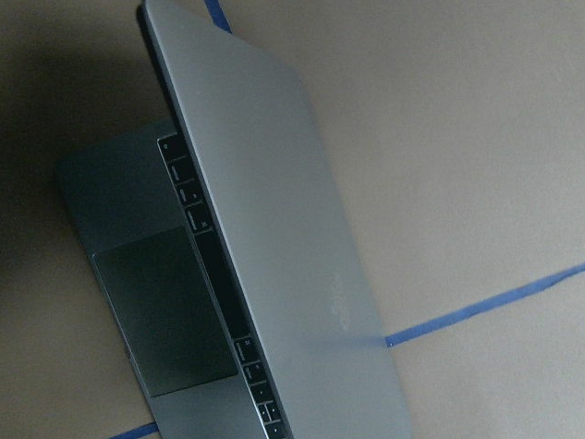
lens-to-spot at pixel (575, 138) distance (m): 0.320
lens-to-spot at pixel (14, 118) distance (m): 0.358
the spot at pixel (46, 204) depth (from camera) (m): 0.367
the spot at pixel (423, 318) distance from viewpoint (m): 0.353
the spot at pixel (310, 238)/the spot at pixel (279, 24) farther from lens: spot at pixel (279, 24)
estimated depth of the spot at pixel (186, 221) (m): 0.355
